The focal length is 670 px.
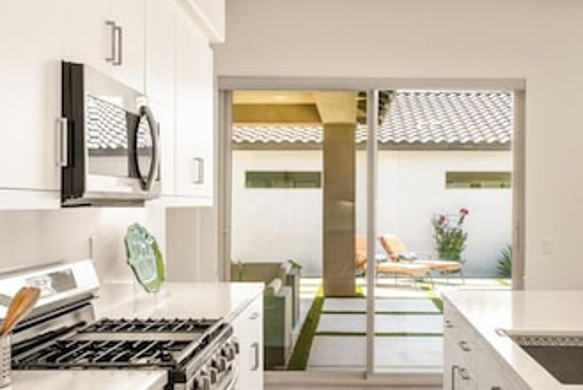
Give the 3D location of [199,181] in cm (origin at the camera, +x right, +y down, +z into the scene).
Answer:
(-48, -7, 363)

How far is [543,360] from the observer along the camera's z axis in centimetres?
239

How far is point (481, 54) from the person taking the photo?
500 cm

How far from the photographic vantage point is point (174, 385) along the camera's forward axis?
190 centimetres

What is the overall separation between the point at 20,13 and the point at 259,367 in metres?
2.44

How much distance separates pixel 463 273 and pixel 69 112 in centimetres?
386

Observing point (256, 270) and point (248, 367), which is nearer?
point (248, 367)

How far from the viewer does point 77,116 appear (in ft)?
6.40

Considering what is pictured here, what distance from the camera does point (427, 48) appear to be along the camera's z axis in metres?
5.02

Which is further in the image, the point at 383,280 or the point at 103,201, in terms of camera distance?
the point at 383,280

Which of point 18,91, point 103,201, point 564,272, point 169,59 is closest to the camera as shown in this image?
point 18,91

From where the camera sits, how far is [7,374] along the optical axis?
1812 millimetres

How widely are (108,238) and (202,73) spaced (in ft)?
3.52

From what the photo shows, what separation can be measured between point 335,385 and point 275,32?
8.79 ft

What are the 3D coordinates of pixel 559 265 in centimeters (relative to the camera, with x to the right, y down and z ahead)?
(202, 53, 490)

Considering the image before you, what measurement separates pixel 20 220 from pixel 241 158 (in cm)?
296

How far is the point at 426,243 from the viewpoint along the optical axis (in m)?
5.18

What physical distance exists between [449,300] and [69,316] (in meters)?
1.74

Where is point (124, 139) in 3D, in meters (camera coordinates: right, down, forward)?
(-0.55, -0.18, 2.31)

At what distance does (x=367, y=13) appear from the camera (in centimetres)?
506

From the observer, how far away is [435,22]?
5.02 m

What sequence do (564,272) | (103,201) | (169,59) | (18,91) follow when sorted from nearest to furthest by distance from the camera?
(18,91) → (103,201) → (169,59) → (564,272)

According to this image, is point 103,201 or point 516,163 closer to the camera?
point 103,201
